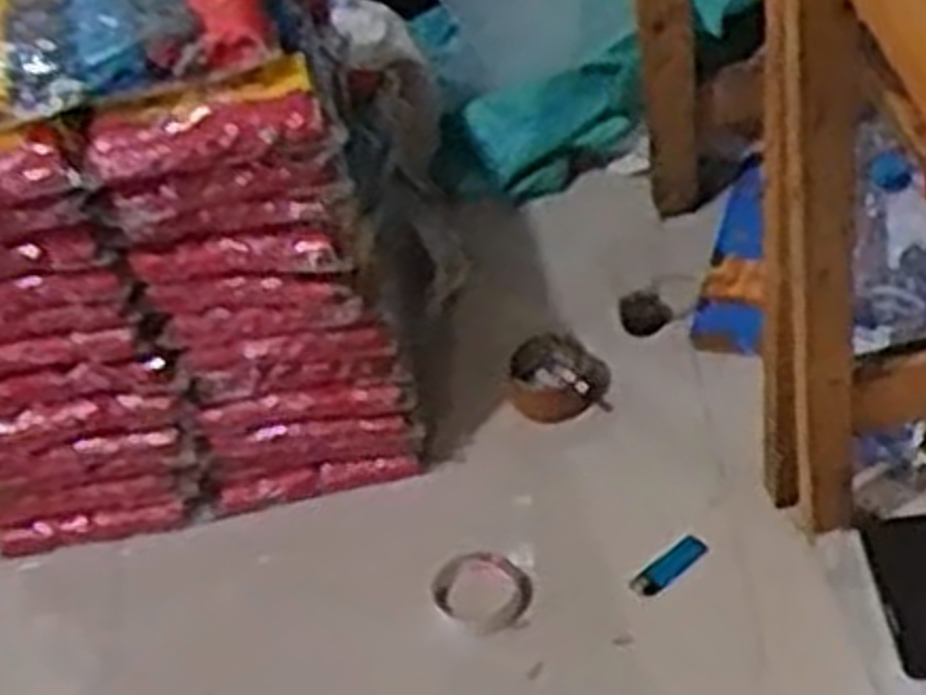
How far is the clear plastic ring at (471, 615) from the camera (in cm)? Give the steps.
Endpoints: (430, 592), (534, 592)
True size ~ 9.8 cm
Apparent size = 534 - 430 = 104 px
Focal length ~ 1600 px
Depth = focal length * true size / apparent size = 1600 * 9.8 / 104 = 150.8 cm
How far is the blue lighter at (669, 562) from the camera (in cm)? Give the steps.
Endpoints: (636, 593), (702, 539)
True size ~ 8.0 cm
Apparent size = sqrt((702 - 636)**2 + (593 - 539)**2) = 85 px
Depth = focal length * true size / apparent size = 1600 * 8.0 / 85 = 150.6 cm
